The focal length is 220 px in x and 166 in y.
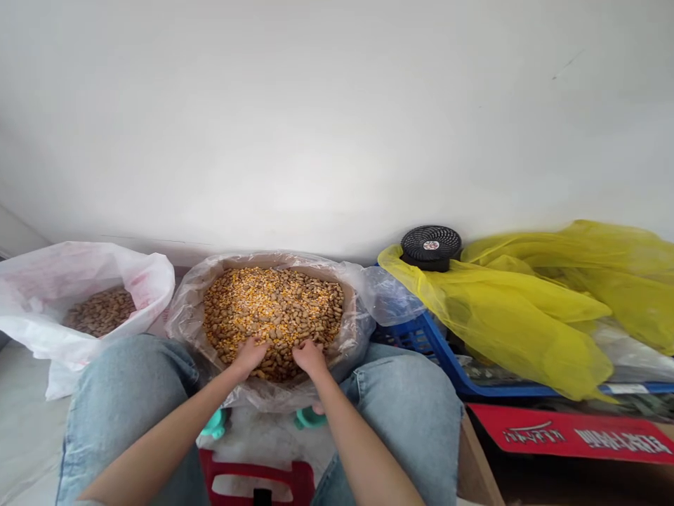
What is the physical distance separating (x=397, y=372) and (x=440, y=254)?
0.456 m

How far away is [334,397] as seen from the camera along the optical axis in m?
0.362

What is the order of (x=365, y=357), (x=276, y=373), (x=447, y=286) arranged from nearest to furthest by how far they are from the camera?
(x=276, y=373), (x=365, y=357), (x=447, y=286)

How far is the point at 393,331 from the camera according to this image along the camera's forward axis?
68.4cm

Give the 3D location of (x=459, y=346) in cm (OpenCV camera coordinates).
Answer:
(30.6, 32.8, 67.9)

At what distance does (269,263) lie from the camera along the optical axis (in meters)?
0.718

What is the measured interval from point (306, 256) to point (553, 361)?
0.598 m

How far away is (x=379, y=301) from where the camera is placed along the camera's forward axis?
0.619 meters

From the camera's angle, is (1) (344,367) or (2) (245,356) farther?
(1) (344,367)

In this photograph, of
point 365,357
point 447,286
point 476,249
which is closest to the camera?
point 365,357

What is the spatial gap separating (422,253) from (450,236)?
89 millimetres

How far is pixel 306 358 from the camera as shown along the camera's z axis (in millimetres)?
434

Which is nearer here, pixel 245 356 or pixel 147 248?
pixel 245 356

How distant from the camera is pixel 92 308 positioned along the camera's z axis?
0.572m

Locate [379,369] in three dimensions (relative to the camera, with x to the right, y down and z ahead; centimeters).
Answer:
(6.6, 26.6, 41.0)

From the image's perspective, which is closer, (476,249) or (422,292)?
(422,292)

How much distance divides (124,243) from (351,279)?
28.72 inches

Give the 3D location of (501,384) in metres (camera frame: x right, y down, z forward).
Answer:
(0.370, 0.410, 0.631)

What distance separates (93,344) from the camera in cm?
30.8

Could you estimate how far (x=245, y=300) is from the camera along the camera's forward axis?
0.603 metres

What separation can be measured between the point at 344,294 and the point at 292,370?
0.317m

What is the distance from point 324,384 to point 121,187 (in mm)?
820

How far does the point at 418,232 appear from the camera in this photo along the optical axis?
698 mm
